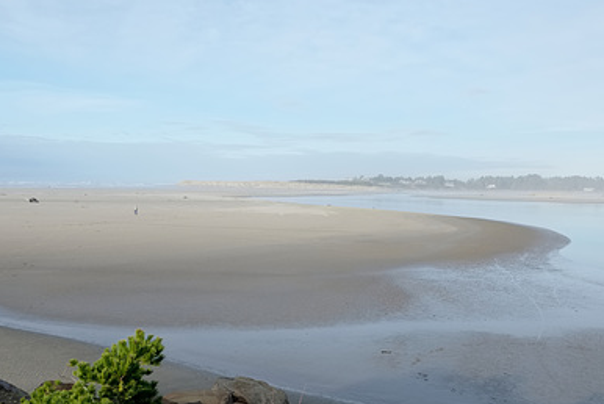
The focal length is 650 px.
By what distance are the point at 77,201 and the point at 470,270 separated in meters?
44.4

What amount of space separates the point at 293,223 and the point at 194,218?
6790 mm

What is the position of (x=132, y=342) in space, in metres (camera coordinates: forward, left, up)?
(6.00, 1.61, -1.33)

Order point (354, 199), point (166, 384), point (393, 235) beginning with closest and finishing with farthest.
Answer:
point (166, 384)
point (393, 235)
point (354, 199)

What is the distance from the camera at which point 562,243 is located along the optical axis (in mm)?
32356

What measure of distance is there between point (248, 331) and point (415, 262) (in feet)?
37.6

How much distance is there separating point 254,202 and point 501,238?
32.4 m

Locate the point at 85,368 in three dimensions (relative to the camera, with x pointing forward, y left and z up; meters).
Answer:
(5.27, 1.81, -1.39)

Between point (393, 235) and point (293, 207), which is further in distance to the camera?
point (293, 207)

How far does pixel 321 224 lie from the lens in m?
38.1

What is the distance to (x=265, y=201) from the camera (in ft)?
217

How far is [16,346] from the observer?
1169 centimetres

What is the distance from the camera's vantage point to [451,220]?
44.2 m

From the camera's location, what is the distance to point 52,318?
14.3 metres

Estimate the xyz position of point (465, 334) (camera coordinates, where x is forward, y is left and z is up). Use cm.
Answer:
(1425, -362, -294)

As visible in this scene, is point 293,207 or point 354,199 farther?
point 354,199

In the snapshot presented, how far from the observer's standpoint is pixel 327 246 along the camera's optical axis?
90.7 feet

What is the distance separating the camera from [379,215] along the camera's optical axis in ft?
153

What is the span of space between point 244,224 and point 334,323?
73.6 feet

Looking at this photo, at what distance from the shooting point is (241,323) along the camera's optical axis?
14756mm

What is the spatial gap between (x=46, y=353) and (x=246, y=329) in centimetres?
440

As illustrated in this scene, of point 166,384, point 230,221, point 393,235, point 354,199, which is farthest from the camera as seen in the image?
point 354,199

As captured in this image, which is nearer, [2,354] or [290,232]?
[2,354]
